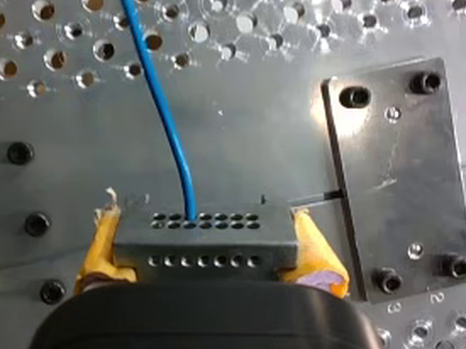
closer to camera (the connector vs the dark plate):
The connector.
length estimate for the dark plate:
99 mm.
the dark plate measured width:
51 mm.
